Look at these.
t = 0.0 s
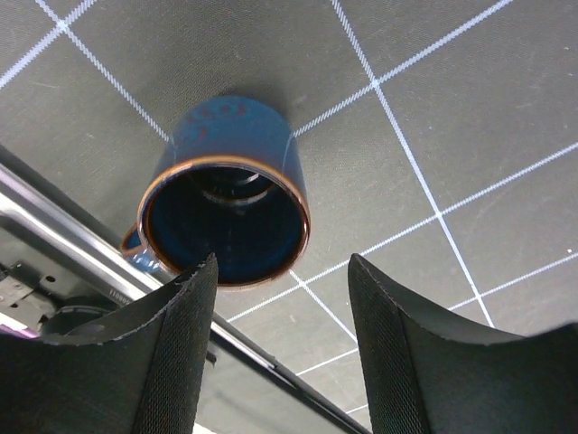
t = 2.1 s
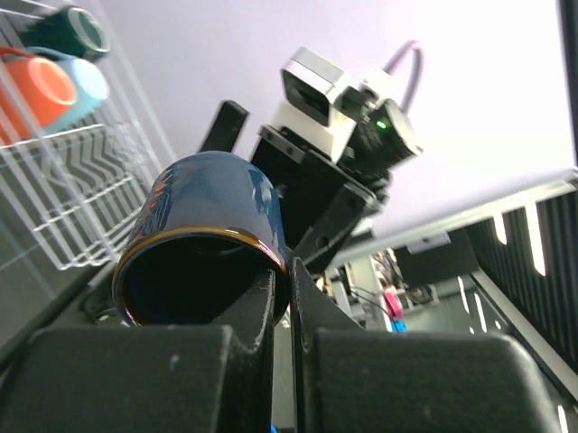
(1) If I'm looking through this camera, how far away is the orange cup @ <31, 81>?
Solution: 39.0 cm.
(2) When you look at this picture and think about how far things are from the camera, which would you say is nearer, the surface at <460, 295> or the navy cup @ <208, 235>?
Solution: The navy cup @ <208, 235>.
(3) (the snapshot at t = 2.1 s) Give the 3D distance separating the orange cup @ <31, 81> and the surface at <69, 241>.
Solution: 23.1 cm.
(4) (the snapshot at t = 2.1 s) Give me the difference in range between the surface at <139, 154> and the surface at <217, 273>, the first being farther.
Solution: 60.7 cm.
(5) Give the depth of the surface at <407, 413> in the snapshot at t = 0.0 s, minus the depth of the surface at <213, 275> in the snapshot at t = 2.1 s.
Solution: -9.6 cm.
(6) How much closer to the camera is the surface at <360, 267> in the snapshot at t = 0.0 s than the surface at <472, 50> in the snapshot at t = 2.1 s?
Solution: 57.9 cm.
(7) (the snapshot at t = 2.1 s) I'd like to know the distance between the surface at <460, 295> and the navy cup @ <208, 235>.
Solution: 500.3 cm.
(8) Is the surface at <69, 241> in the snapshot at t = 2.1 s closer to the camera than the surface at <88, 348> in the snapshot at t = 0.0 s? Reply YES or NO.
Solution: NO.
